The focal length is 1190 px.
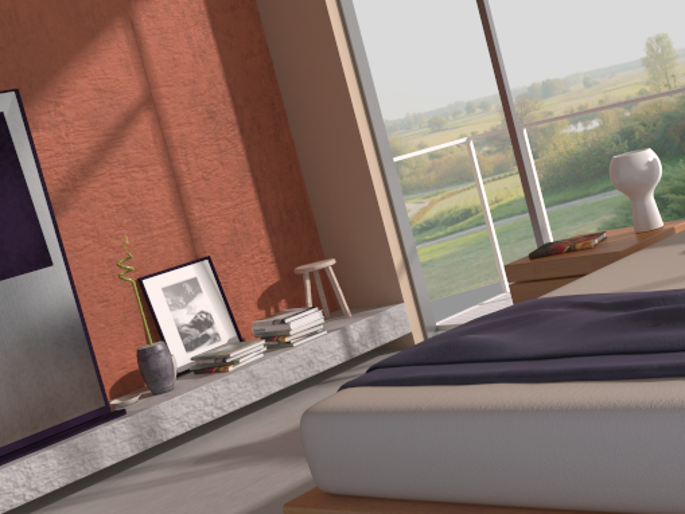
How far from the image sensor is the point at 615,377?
2737 mm

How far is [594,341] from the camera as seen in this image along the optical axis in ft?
10.1

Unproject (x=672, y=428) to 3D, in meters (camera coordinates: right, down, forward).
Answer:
(0.68, 0.36, 2.43)

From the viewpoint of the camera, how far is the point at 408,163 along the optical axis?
23.7 metres

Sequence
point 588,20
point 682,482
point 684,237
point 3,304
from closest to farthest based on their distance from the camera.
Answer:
point 682,482 → point 684,237 → point 3,304 → point 588,20

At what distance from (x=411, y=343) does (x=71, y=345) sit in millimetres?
2061

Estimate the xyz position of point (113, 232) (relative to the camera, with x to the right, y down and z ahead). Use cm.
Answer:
(-117, -13, 636)

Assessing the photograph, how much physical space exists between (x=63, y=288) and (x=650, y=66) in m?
20.0

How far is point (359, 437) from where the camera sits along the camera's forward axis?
3175 millimetres

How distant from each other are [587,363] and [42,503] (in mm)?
3457

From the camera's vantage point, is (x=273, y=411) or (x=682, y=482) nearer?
(x=682, y=482)

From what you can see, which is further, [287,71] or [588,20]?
[588,20]

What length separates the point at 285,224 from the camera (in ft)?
23.3

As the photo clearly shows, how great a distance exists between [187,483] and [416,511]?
2.39 meters

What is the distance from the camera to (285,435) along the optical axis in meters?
5.63

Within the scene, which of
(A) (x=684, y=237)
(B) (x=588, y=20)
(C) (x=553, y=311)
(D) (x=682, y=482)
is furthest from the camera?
(B) (x=588, y=20)

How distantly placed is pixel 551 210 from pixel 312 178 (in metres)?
17.3

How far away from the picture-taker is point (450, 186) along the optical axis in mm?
23799

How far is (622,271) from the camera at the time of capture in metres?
4.16

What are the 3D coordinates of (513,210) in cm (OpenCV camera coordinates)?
(345, -94, 2389)

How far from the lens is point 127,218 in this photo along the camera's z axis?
252 inches

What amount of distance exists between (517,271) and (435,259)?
1887 cm

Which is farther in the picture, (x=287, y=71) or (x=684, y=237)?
(x=287, y=71)
